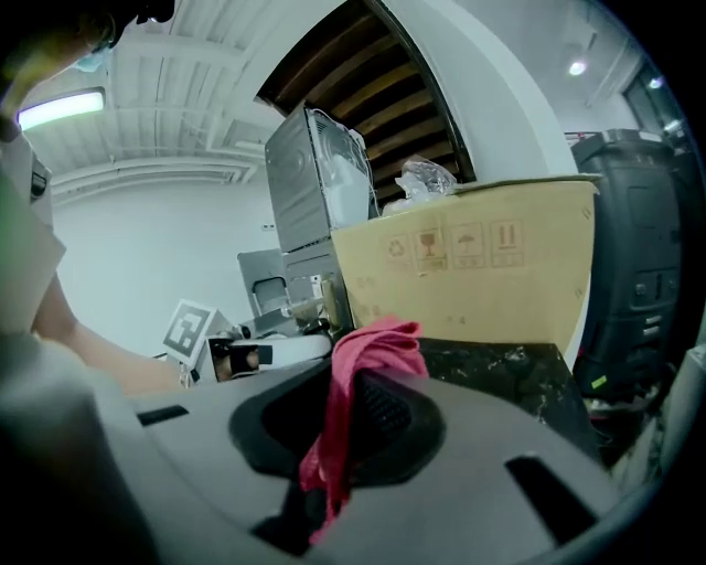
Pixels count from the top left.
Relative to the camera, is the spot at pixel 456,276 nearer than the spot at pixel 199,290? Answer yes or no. Yes
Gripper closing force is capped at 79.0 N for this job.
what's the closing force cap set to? 79.0 N
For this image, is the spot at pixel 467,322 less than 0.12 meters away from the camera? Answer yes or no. No
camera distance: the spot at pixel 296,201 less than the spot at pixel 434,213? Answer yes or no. No
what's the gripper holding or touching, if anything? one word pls Cloth
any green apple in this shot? No, none visible
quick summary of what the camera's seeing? A fisheye view of a workspace with a pink cloth at the gripper, a big cardboard box on a dark surface, grey machine-like units behind it and a tall dark cabinet-like unit on the right.
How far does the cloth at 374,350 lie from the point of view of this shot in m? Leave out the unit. 0.099
